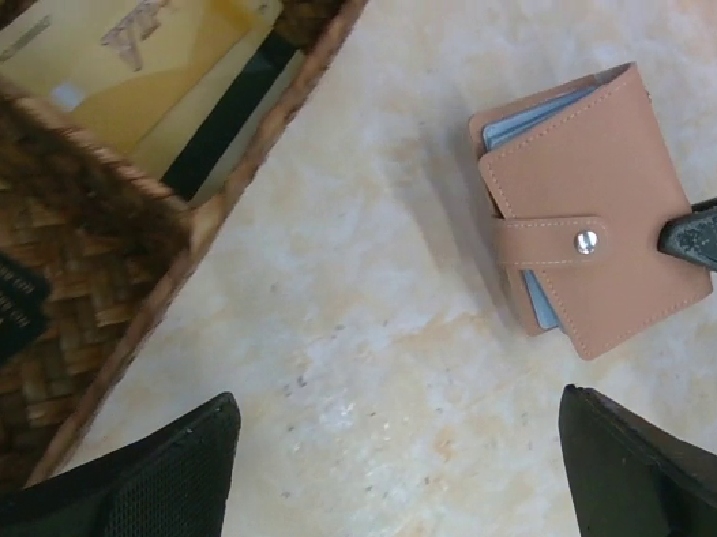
[request] How far is it, along the gripper's heading, from the fingertips to the basket located at [47, 194]?
[reply] 72 millimetres.
[request] How far is it, along the gripper's heading, from the fingertips to the card holder located at [580, 180]?
[reply] 123 millimetres.
[request] The basket located at [47, 194] — left of the gripper or not? Reply YES or NO.
[reply] YES.
